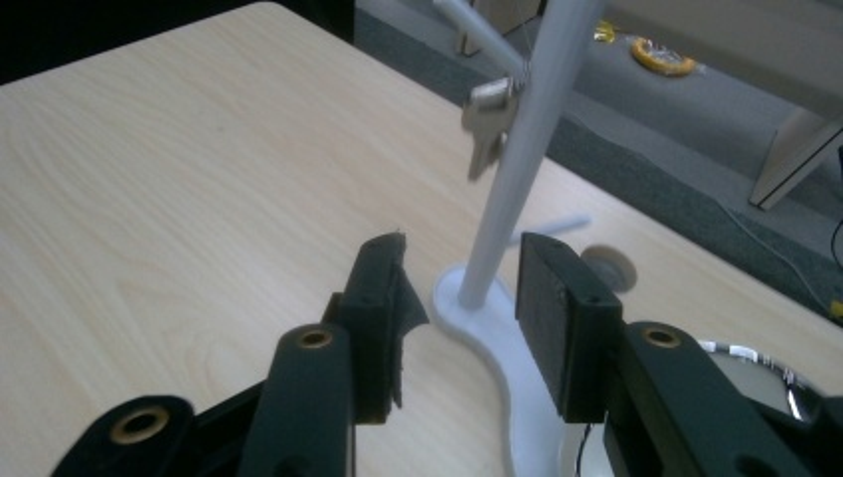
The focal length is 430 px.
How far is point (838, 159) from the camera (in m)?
1.433
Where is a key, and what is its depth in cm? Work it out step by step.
Position in the image: (490, 108)
Endpoints: (462, 123), (505, 132)
Apparent span = √((505 − 462)² + (132 − 123)²) = 44 px
True span ≈ 2.0 cm
Distance = focal length × true span / apparent span = 430 × 2.0 / 44 = 19.5 cm
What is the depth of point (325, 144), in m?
0.417
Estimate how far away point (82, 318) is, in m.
0.288
